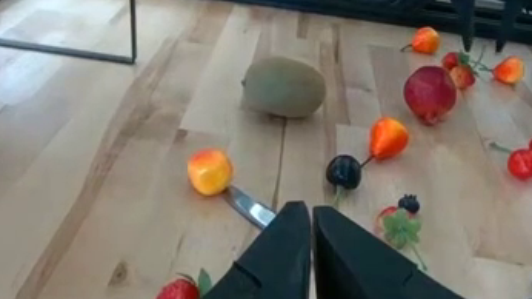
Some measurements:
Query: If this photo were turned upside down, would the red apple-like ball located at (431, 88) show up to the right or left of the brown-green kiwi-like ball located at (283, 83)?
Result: Left
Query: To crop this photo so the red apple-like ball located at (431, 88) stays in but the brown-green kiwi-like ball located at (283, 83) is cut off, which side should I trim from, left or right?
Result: Left
